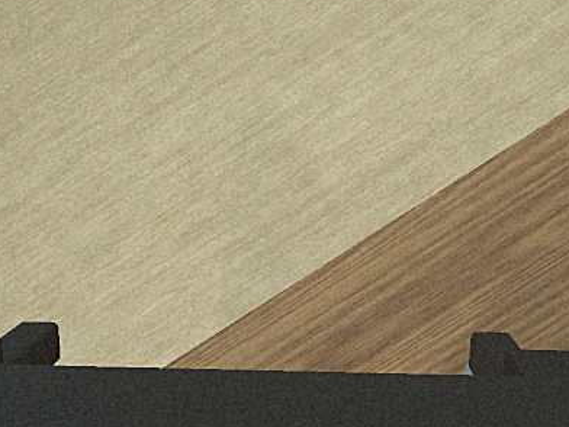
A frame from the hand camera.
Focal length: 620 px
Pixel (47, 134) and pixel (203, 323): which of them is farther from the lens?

Pixel (47, 134).

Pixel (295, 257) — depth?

1.27 m.

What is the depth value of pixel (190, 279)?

1.34 m.

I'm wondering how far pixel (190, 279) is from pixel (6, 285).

0.50 m.

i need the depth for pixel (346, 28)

1.52 m.

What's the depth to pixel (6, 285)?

1.52 m.

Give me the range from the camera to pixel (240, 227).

1.36 m.

